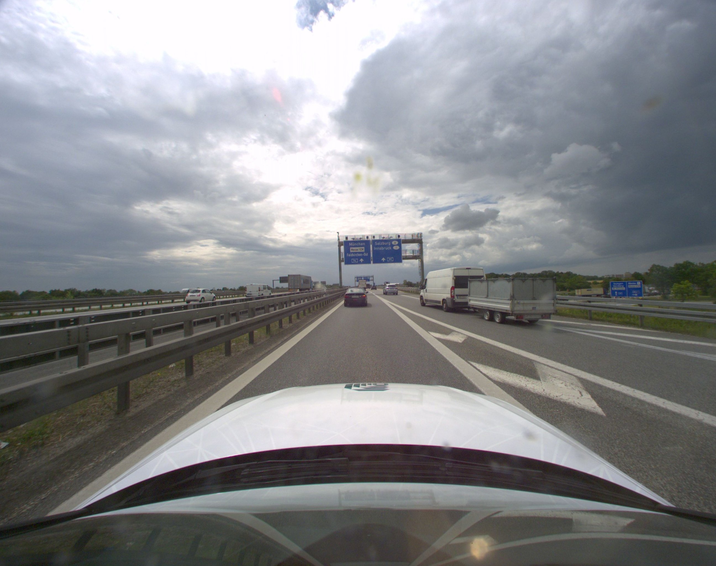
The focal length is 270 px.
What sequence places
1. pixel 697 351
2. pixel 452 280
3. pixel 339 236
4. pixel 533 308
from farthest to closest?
pixel 339 236, pixel 452 280, pixel 533 308, pixel 697 351

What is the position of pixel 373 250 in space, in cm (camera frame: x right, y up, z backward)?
(176, 531, -4693)

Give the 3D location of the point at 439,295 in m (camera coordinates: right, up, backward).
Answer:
(4.49, -0.82, -15.62)

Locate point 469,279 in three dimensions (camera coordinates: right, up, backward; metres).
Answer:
(5.45, 0.10, -13.71)

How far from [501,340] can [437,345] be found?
1.90 metres

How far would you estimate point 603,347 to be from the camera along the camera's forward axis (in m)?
6.40

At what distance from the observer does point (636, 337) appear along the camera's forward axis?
25.0 ft

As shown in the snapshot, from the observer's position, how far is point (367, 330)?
346 inches

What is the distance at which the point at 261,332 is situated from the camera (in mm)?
9175

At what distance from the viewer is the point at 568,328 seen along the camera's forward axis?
30.3 feet

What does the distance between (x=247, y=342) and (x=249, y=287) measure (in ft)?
87.0

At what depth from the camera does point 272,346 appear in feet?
22.8

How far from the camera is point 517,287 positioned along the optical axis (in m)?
9.44

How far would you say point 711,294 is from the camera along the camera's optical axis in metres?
65.4

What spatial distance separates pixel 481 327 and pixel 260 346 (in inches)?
281

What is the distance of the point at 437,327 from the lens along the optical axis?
9.24 metres

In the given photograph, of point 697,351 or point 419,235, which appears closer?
point 697,351

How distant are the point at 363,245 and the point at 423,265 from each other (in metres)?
11.1

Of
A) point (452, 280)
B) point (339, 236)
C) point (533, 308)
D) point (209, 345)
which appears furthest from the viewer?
point (339, 236)

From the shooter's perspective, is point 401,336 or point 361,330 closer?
point 401,336

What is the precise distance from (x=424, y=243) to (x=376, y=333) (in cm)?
4172

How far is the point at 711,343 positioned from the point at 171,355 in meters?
12.1

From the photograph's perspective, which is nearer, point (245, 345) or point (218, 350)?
point (218, 350)
